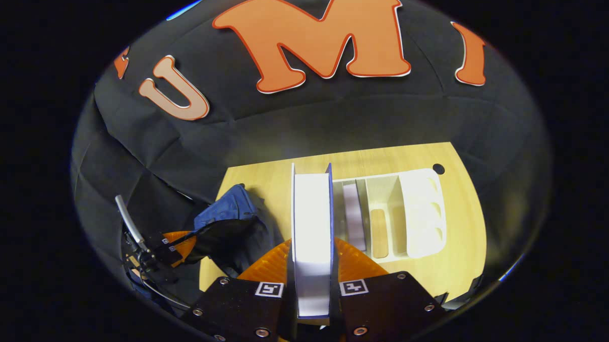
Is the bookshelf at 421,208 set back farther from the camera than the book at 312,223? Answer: Yes
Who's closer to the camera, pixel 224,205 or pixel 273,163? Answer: pixel 224,205
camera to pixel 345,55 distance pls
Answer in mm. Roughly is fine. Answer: 227
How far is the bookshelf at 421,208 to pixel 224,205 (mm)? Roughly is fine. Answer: 622
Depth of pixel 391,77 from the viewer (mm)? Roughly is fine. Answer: 260
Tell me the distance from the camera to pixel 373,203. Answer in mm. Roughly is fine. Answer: 471
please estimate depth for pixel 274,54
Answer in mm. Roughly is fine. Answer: 233
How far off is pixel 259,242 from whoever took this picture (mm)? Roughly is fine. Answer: 474
